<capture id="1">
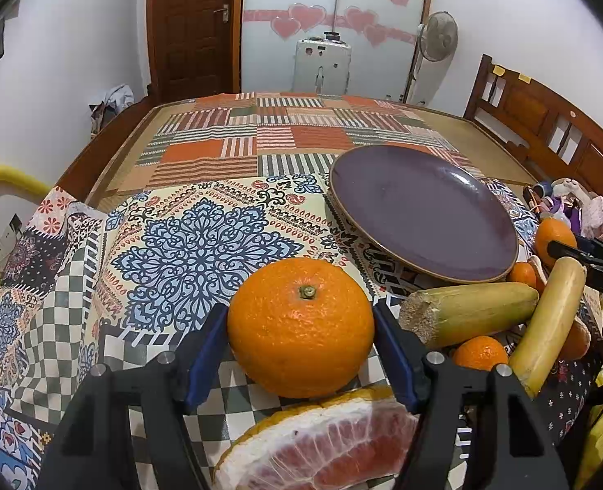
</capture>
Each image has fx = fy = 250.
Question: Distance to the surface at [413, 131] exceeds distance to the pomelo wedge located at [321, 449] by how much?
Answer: 80.5 centimetres

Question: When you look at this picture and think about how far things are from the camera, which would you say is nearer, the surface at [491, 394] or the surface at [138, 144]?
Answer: the surface at [491, 394]

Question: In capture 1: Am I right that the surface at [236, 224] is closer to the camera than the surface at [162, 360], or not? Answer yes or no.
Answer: no

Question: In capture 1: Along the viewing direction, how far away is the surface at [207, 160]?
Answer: 60.0 centimetres

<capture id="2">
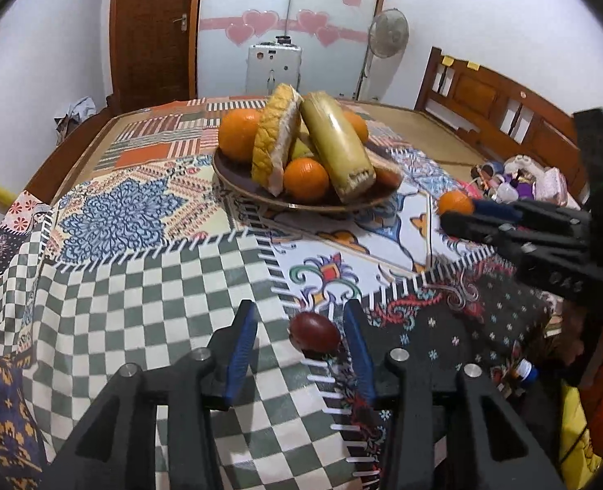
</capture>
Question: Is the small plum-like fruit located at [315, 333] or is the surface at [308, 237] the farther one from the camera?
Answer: the surface at [308, 237]

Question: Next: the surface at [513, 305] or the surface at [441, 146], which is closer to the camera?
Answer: the surface at [513, 305]

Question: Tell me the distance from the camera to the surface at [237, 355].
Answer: 7.9 centimetres

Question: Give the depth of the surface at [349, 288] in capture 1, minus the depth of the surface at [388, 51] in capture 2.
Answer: -126.2 centimetres

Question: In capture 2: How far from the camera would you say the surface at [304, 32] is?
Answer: 149.9 centimetres

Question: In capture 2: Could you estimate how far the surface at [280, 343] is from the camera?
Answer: 13.4 centimetres

